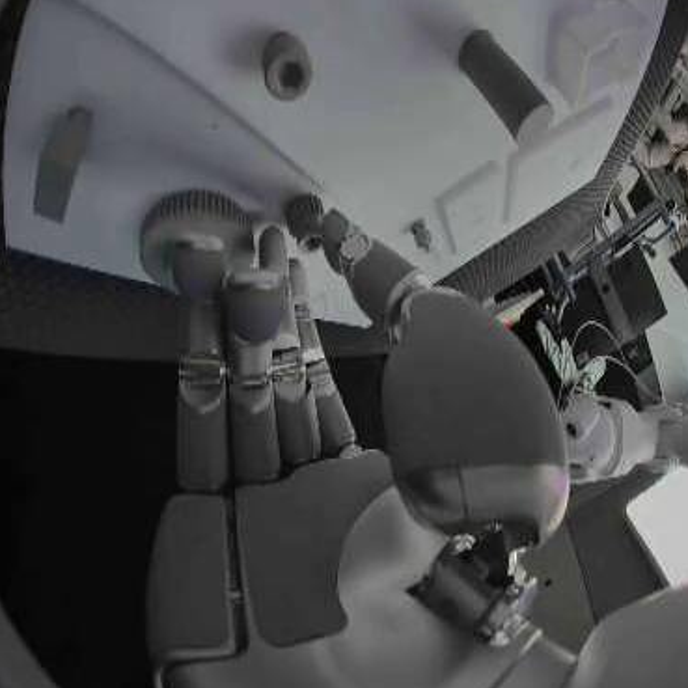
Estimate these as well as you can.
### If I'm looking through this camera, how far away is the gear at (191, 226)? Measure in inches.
4

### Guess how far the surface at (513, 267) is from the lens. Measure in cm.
44

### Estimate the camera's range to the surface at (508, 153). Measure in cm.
13

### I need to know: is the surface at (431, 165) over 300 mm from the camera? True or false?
false

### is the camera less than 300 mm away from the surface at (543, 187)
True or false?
true

